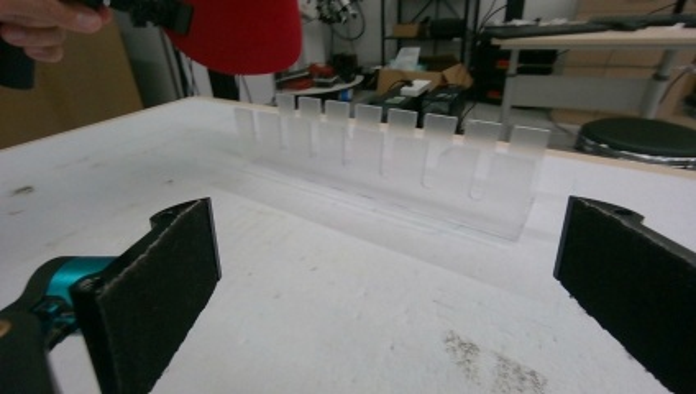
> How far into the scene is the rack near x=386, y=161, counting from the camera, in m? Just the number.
0.3
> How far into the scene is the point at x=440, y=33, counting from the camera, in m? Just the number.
3.0
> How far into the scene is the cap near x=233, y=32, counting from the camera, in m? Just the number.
0.3
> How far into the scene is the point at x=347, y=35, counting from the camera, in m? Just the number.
3.5
